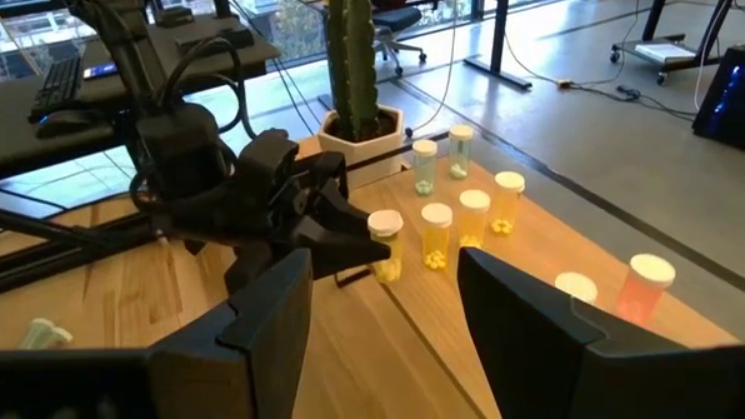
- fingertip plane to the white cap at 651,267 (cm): 14.6
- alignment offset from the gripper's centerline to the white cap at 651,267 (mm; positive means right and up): (196, -90)
